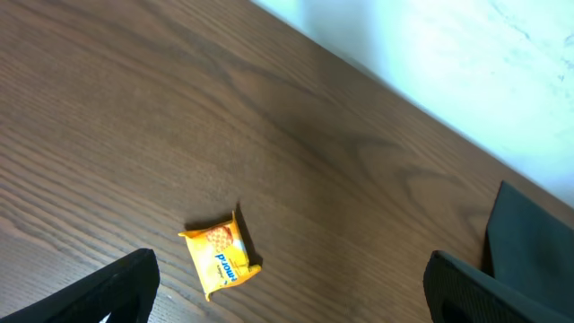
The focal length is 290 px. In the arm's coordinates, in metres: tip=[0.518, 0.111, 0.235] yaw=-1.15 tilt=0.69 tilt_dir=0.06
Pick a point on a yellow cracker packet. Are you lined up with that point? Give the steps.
Yellow cracker packet: at (216, 246)
Where the gripper would land if it went straight down: (228, 231)
Offset right in the image ~ -0.011 m
Offset up in the image ~ -0.016 m
Image right, in the arm's axes = (cos(yaw), sin(yaw)) = (cos(-1.15), sin(-1.15)) = (0.408, -0.913)
Image up, in the arm's axes = (-sin(yaw), cos(yaw)) = (0.913, 0.408)
Move = offset right * image right + offset up * image up = -0.011 * (0.408, -0.913) + (-0.016) * (0.913, 0.408) = (-0.019, 0.004) m
Goal = tip + move = (0.518, 0.111) + (-0.019, 0.004) = (0.499, 0.115) m
Distance to move = sqrt((-0.019)**2 + 0.004**2) = 0.019 m
Lined up (within 0.02 m)? 0.019 < 0.02, so yes
